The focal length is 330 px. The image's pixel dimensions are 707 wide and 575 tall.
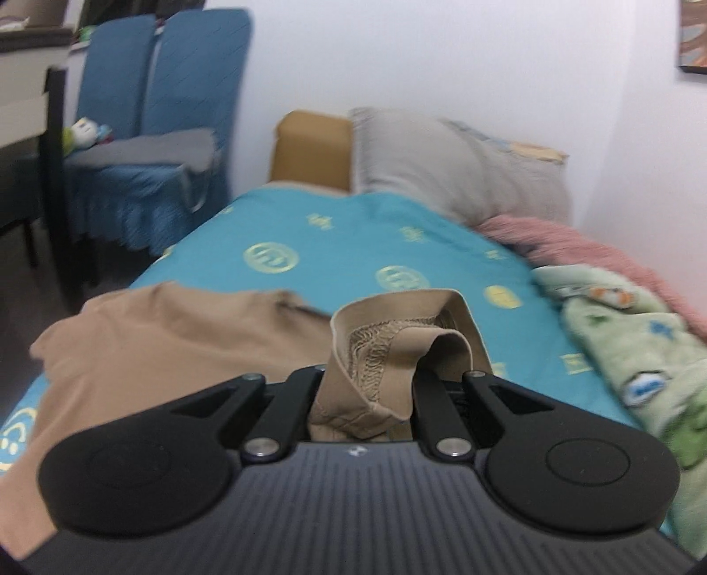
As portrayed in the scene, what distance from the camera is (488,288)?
1.865ft

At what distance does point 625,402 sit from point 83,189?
4.084ft

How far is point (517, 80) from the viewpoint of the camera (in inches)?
32.49

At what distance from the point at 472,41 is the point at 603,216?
733mm

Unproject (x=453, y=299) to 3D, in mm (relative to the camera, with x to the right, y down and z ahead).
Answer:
(37, 10, 125)

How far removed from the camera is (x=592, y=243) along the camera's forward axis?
56.8cm

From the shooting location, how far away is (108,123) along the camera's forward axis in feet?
2.844

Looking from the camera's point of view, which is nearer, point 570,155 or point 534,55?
point 534,55

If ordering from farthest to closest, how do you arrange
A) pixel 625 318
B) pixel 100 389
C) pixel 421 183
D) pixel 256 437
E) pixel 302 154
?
1. pixel 302 154
2. pixel 421 183
3. pixel 625 318
4. pixel 100 389
5. pixel 256 437

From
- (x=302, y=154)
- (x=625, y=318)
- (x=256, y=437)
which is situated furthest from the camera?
(x=302, y=154)

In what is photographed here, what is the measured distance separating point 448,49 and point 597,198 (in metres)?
0.738

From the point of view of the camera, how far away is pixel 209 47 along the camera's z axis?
812 millimetres

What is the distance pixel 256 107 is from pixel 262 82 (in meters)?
0.089

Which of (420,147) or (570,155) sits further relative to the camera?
(570,155)

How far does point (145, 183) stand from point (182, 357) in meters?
0.607

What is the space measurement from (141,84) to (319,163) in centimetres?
78.8

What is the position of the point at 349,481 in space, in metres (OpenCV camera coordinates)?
(-0.002, 0.037, 0.050)

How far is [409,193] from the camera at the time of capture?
0.756 metres

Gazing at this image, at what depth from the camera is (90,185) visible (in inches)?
24.93

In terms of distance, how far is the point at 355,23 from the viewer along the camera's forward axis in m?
0.794

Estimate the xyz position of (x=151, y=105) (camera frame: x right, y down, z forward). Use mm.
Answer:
(-738, -595, 877)

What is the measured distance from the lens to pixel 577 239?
59.8 cm

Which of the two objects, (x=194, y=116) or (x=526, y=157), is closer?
(x=526, y=157)
